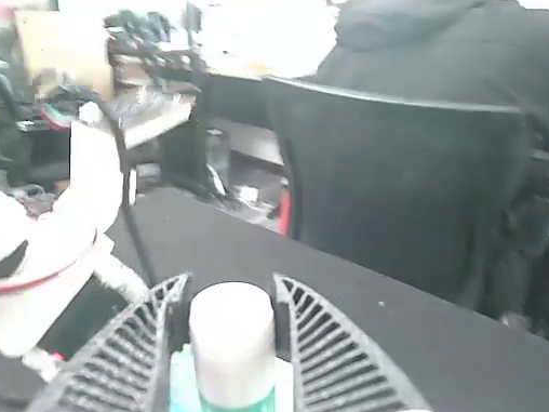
Q1. Where along the depth axis is point (457,278), counting from the camera?
A1. About 72.8 cm from the camera.

Q2. Where along the depth axis is point (545,342), counting from the camera?
A2. About 47.4 cm from the camera.

Q3. Where along the depth axis is point (422,254), counting from the camera?
A3. About 74.2 cm from the camera.

